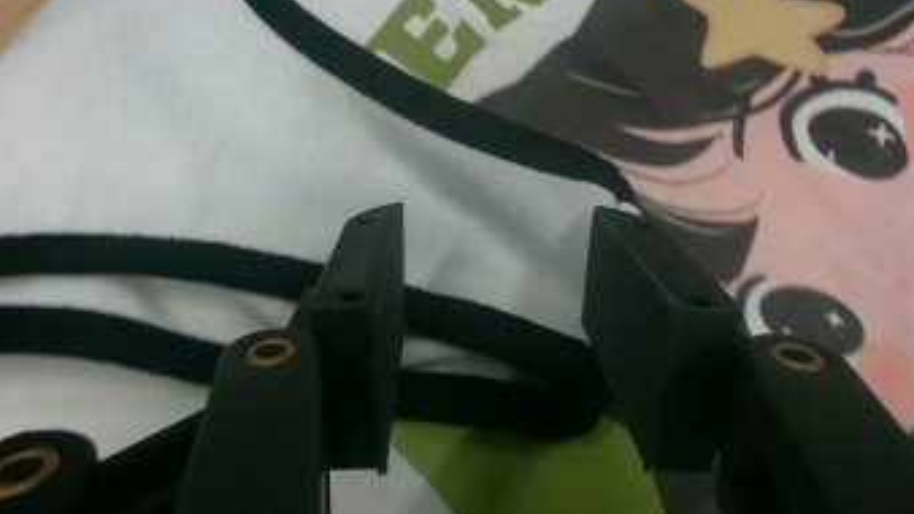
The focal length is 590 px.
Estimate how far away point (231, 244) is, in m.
0.121
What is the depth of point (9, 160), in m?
0.131
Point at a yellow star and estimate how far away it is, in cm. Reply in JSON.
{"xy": [755, 9], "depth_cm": 13.9}
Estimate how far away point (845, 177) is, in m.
0.121
